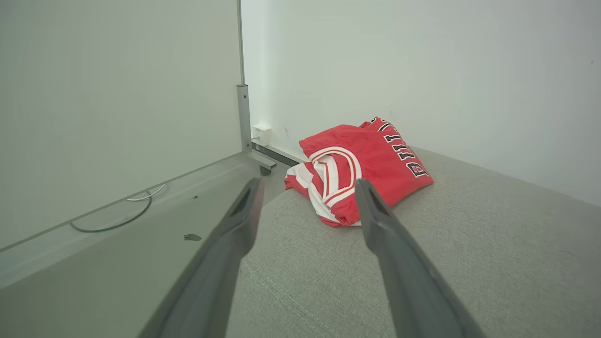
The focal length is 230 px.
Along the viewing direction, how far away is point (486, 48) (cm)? It's roughly 53.0 centimetres from the lens.
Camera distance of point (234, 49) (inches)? About 30.7 inches.
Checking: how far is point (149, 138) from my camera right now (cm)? Looks like 68.0 centimetres.
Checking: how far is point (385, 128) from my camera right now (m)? About 0.368 metres.
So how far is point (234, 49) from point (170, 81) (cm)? About 24.8 centimetres.
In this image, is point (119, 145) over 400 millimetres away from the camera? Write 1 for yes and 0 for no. 1
